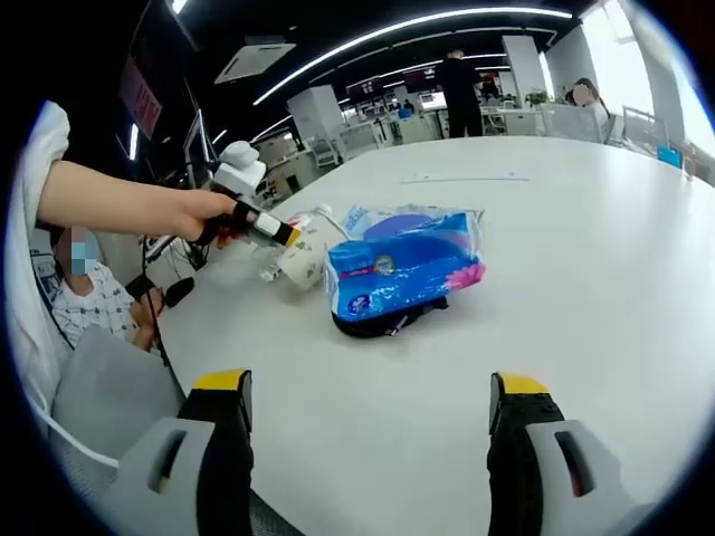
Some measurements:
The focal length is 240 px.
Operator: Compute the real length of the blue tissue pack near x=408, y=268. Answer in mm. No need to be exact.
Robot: roughly 138 mm
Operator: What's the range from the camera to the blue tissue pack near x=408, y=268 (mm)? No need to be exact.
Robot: roughly 206 mm
